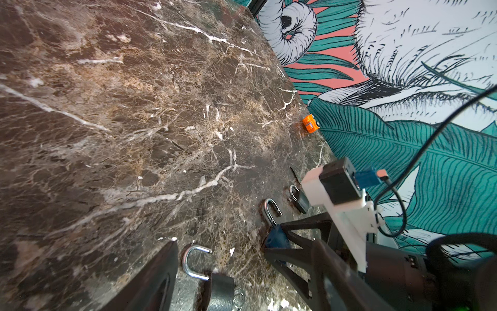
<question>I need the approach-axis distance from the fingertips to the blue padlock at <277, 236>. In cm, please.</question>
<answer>10.3 cm</answer>
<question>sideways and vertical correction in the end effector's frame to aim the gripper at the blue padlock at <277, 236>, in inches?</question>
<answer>Right 1.9 in, then down 4.7 in</answer>
